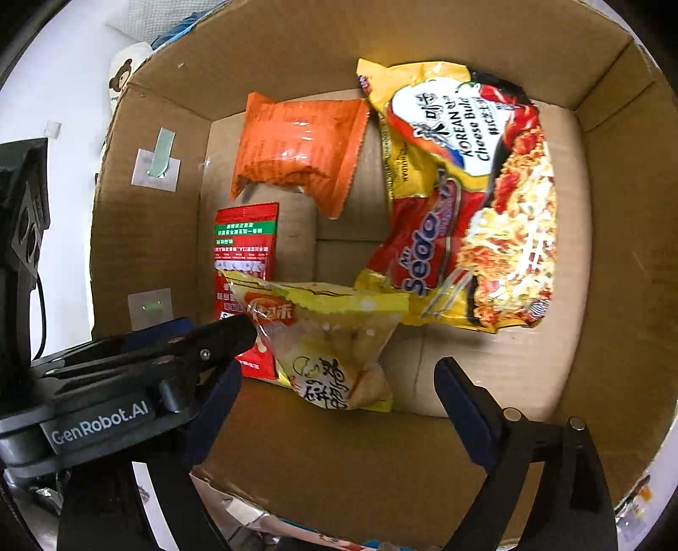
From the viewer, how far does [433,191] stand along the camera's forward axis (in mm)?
137

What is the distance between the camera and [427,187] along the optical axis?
140mm

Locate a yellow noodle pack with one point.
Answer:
(466, 211)

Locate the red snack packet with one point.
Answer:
[243, 250]

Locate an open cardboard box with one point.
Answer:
[614, 254]

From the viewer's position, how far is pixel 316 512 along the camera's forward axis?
0.290 feet

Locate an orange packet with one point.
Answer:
[296,148]

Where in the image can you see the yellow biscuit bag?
[334,343]

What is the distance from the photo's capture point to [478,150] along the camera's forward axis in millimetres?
118

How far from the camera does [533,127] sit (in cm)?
10.1

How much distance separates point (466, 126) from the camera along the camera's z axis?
11.8cm

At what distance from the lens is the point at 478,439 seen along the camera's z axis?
6.8 cm
